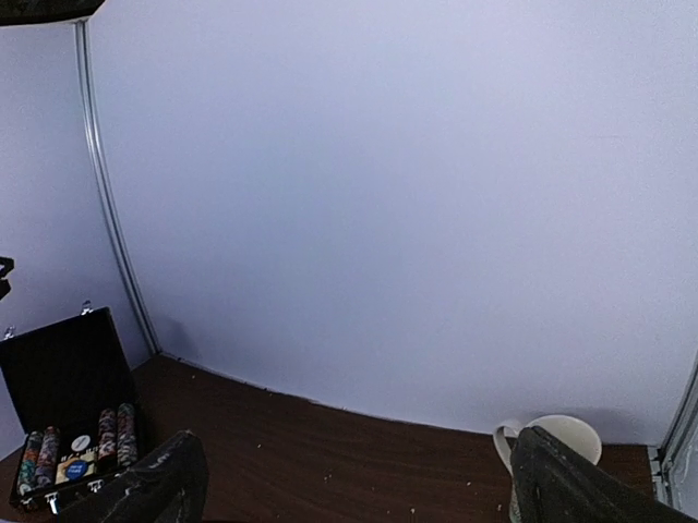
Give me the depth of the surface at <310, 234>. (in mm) 554 millimeters from the camera.
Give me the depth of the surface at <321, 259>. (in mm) 559 millimeters from the camera.
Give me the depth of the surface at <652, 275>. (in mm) 342 millimeters from the camera.
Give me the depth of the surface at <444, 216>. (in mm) 449 millimeters from the camera.
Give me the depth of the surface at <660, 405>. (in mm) 370 millimeters from the camera.
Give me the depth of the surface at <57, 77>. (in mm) 637 millimeters from the camera.
